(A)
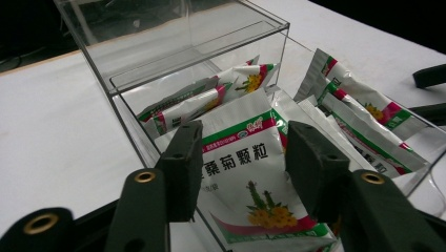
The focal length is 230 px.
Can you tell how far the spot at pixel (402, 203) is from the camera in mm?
Around 54mm
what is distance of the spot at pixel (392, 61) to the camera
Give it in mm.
Around 352mm
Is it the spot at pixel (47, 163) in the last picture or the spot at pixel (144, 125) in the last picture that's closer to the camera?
The spot at pixel (144, 125) in the last picture
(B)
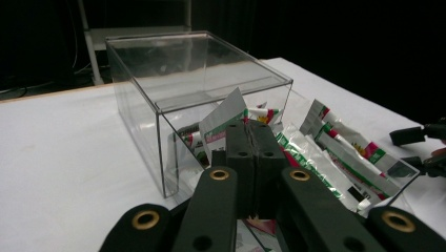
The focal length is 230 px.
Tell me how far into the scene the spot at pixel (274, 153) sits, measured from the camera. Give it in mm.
Around 82mm
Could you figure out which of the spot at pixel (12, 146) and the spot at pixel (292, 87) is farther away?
The spot at pixel (292, 87)
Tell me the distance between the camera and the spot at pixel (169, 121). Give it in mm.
Around 184mm
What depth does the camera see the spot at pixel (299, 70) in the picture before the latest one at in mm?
Around 198mm
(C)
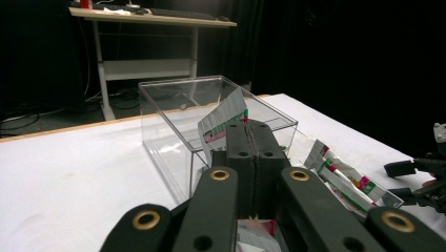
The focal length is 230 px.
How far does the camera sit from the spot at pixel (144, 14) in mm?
Around 1401mm
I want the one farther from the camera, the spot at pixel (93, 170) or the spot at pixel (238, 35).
The spot at pixel (238, 35)
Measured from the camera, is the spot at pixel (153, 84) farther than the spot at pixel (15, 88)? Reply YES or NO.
NO
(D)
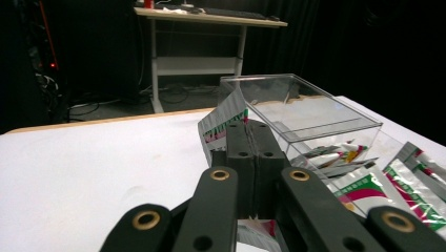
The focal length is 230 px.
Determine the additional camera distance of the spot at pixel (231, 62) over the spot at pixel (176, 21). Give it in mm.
Around 308mm
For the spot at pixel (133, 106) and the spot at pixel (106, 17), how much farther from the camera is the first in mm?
Around 414mm
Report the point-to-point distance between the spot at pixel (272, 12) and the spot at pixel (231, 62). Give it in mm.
Around 669mm
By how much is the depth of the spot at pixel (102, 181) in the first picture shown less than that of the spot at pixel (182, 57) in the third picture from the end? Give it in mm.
143mm
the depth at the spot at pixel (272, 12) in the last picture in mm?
Around 2176mm
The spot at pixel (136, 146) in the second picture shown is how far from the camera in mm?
Around 293mm
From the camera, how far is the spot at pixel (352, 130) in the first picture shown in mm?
Around 156mm
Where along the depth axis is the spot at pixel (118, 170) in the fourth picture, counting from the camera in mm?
Around 325mm
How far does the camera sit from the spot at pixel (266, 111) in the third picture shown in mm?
Around 342mm
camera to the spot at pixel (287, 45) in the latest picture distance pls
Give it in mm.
Around 2335mm
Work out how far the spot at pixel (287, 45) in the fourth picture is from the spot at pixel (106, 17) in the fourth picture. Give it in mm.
Around 1684mm
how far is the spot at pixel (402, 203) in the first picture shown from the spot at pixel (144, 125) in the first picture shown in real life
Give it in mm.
Around 147mm
